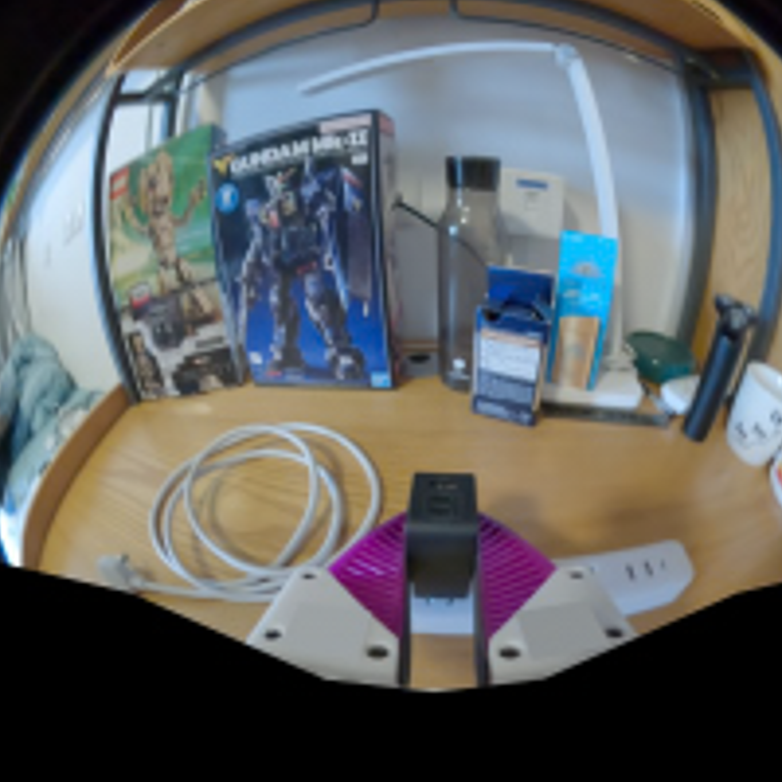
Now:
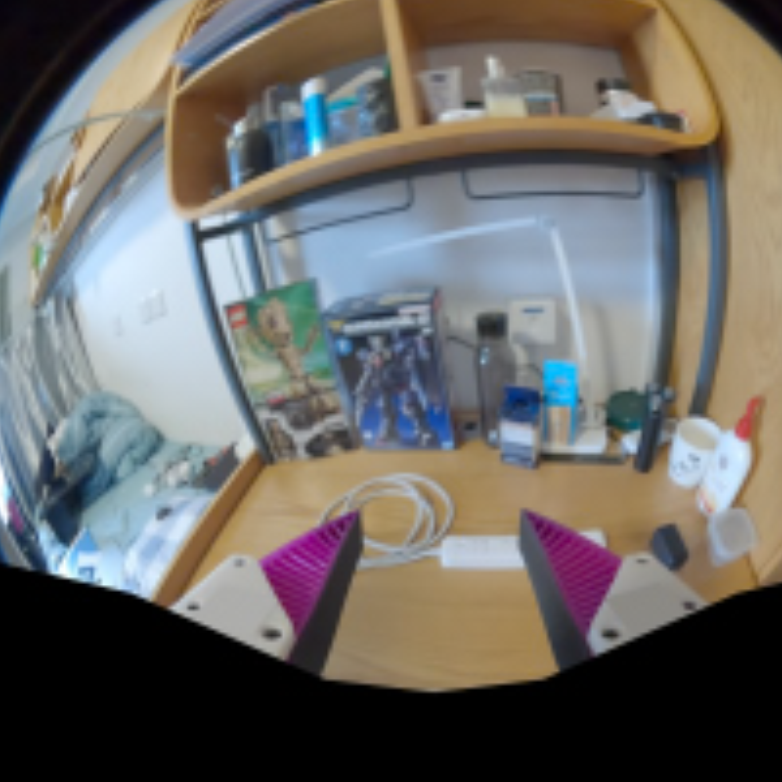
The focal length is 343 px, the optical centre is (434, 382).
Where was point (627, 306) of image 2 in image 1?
[652, 218]
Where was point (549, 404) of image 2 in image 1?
[563, 312]
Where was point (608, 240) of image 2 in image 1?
[630, 130]
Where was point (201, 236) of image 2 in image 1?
[116, 100]
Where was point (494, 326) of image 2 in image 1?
[477, 167]
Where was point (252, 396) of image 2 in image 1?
[117, 298]
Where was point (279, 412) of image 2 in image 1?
[143, 320]
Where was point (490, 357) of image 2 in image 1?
[466, 221]
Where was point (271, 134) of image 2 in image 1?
out of view
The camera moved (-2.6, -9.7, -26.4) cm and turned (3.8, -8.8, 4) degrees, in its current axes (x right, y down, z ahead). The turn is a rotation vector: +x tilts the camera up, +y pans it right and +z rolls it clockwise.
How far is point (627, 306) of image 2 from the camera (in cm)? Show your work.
In image 1: (652, 218)
Lens distortion: too large to triangulate
Depth by eye ≈ 63.3 cm
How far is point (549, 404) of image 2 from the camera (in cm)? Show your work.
In image 1: (563, 312)
Lens distortion: too large to triangulate
Depth by eye ≈ 56.5 cm
